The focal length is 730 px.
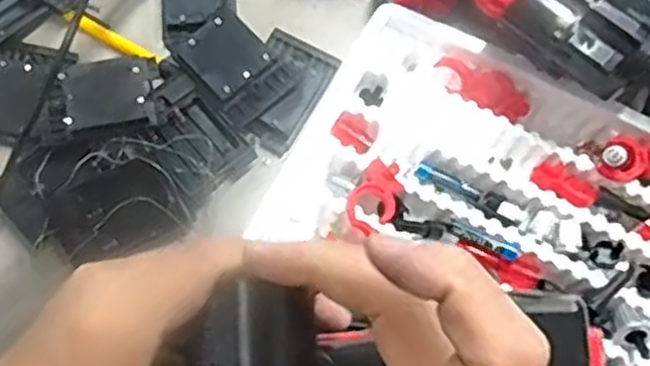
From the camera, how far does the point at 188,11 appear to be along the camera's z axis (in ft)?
1.664

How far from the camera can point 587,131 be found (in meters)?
0.489

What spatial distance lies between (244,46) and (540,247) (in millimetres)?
224

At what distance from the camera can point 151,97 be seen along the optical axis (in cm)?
47.5

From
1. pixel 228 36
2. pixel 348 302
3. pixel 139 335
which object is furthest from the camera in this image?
pixel 228 36

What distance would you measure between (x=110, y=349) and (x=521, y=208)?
1.012ft

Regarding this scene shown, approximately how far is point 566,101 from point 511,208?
7.9 centimetres

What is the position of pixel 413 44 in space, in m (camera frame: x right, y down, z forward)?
(0.058, -0.095, 0.510)

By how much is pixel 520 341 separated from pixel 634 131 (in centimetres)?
35.5

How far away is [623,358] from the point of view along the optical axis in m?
0.441

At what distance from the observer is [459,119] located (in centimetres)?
49.2

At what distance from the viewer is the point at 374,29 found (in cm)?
49.4

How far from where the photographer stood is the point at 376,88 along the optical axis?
497mm

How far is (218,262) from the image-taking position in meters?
0.231

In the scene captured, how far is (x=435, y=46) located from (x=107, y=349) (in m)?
0.339

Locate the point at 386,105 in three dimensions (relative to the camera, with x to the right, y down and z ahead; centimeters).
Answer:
(3.8, -5.2, 49.8)

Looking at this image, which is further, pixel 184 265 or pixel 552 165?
pixel 552 165

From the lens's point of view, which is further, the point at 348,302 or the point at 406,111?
the point at 406,111

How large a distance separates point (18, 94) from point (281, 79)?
181 millimetres

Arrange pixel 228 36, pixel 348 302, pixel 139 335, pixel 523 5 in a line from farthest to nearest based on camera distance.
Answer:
pixel 228 36 → pixel 523 5 → pixel 139 335 → pixel 348 302

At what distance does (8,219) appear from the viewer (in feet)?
1.504

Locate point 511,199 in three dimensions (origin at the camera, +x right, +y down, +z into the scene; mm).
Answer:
(111, 9, 471)
